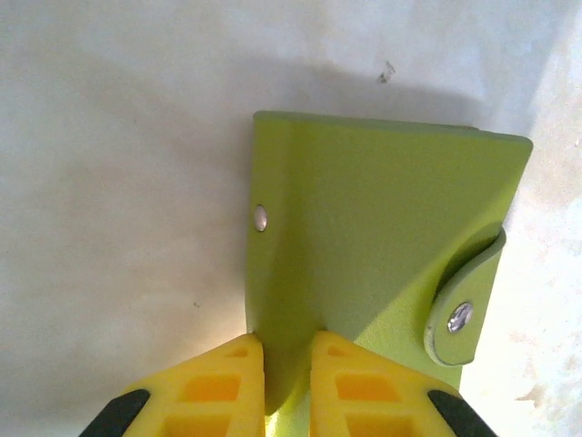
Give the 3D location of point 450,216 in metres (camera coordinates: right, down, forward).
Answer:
(0.044, -0.001, 0.094)

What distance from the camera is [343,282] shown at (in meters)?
0.084

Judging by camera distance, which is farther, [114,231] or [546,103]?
[546,103]

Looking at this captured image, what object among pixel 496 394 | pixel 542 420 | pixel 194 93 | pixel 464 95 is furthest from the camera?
pixel 542 420

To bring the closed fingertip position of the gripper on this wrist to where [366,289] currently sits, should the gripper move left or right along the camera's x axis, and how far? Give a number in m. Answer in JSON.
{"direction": "right", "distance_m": 0.019}

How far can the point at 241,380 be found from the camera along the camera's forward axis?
6.9 centimetres

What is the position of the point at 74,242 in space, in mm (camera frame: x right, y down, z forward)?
(-44, 4, 75)

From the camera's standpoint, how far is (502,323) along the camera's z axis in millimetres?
150

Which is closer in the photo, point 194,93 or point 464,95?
point 194,93

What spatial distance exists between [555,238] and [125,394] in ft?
0.544

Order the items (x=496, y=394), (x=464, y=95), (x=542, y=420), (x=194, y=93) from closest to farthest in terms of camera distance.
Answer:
(x=194, y=93), (x=464, y=95), (x=496, y=394), (x=542, y=420)

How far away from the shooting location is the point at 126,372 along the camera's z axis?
0.088 m

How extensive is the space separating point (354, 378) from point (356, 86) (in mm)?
69

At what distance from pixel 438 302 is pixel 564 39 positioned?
96 millimetres

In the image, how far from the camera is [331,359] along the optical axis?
3.01 inches

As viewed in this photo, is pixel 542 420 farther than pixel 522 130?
Yes

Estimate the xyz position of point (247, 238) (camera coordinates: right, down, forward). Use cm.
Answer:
(-0.9, 0.4, 8.8)

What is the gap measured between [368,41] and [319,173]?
0.134ft

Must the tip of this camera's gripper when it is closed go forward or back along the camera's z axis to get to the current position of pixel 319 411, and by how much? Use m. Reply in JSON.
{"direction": "back", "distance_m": 0.033}

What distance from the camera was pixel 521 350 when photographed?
16.3 centimetres

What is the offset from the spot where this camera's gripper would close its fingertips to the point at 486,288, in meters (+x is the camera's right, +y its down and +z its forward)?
(0.061, -0.014, 0.015)

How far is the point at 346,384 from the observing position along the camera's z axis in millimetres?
72

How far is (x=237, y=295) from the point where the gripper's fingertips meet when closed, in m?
0.020

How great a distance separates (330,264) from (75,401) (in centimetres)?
6.9

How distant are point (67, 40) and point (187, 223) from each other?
42mm

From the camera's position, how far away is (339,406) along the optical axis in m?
0.060

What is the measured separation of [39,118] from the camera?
0.066 m
